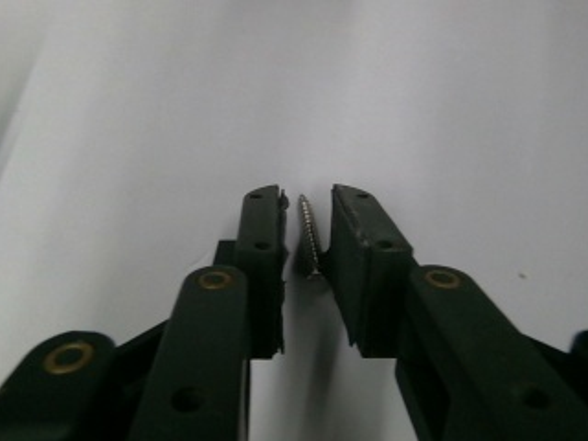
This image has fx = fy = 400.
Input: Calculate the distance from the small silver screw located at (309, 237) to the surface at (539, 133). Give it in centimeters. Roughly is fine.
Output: 8 cm
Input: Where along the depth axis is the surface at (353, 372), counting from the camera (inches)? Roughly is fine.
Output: 4 in
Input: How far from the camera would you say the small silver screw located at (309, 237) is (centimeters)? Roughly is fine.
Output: 11 cm
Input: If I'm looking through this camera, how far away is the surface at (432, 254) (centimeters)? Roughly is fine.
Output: 11 cm
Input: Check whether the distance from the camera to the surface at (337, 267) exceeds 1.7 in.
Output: Yes
